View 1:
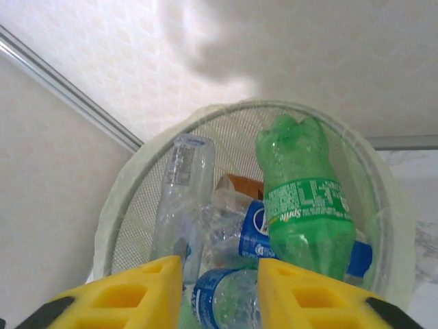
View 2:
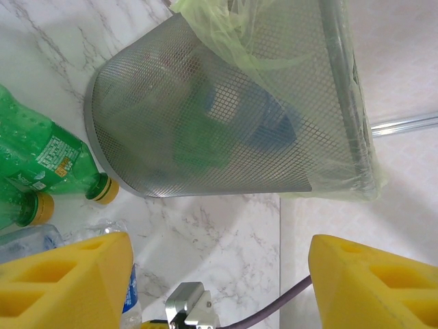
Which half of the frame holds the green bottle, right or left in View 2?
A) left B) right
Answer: A) left
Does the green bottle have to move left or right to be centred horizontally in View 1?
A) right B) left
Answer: B) left
